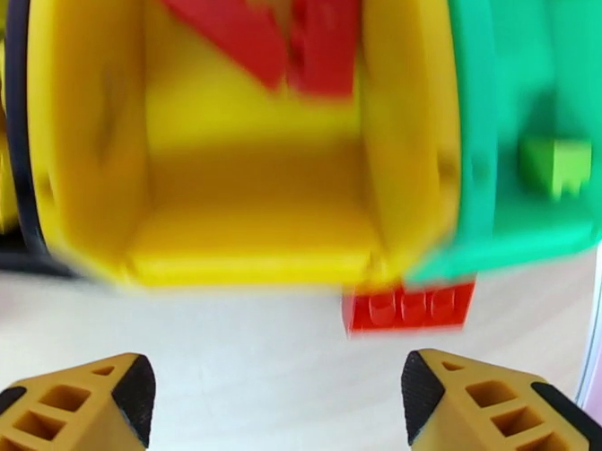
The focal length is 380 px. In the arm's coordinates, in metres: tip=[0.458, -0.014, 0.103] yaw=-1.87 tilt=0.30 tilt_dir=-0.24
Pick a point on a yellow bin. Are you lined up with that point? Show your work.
Yellow bin: at (252, 210)
Going straight down, the gripper lands at: (280, 294)
Gap right in the picture ≈ -0.011 m
Gap up in the picture ≈ 0.027 m
Picture right, in the arm's axes = (cos(yaw), sin(yaw)) = (cos(-1.87), sin(-1.87)) = (-0.295, -0.956)
Picture up, in the arm's axes = (-sin(yaw), cos(yaw)) = (0.956, -0.295)
Move = gap right · picture right + gap up · picture up = -0.011 · (-0.295, -0.956) + 0.027 · (0.956, -0.295) = (0.029, 0.003) m
Target = tip + move = (0.458, -0.014) + (0.029, 0.003) = (0.487, -0.011) m
Distance to move = √(0.029² + 0.003²) = 0.029 m
Lined up (within 0.02 m)? 0.029 ≥ 0.02, so no
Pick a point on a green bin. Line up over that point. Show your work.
Green bin: at (531, 41)
Going straight down, the gripper lands at: (280, 294)
Gap right in the picture ≈ 0.138 m
Gap up in the picture ≈ 0.114 m
Picture right, in the arm's axes = (cos(yaw), sin(yaw)) = (cos(-1.87), sin(-1.87)) = (-0.295, -0.956)
Picture up, in the arm's axes = (-sin(yaw), cos(yaw)) = (0.956, -0.295)
Move = gap right · picture right + gap up · picture up = 0.138 · (-0.295, -0.956) + 0.114 · (0.956, -0.295) = (0.068, -0.166) m
Target = tip + move = (0.458, -0.014) + (0.068, -0.166) = (0.526, -0.180) m
Distance to move = √(0.068² + (-0.166)²) = 0.179 m
Lined up already (within 0.02 m)? 0.179 ≥ 0.02, so no
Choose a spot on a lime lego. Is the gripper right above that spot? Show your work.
Lime lego: at (558, 166)
Going straight down, the gripper lands at: (280, 294)
Gap right in the picture ≈ 0.131 m
Gap up in the picture ≈ 0.049 m
Picture right, in the arm's axes = (cos(yaw), sin(yaw)) = (cos(-1.87), sin(-1.87)) = (-0.295, -0.956)
Picture up, in the arm's axes = (-sin(yaw), cos(yaw)) = (0.956, -0.295)
Move = gap right · picture right + gap up · picture up = 0.131 · (-0.295, -0.956) + 0.049 · (0.956, -0.295) = (0.008, -0.140) m
Target = tip + move = (0.458, -0.014) + (0.008, -0.140) = (0.466, -0.154) m
Distance to move = √(0.008² + (-0.140)²) = 0.140 m
Lined up (within 0.02 m)? 0.140 ≥ 0.02, so no
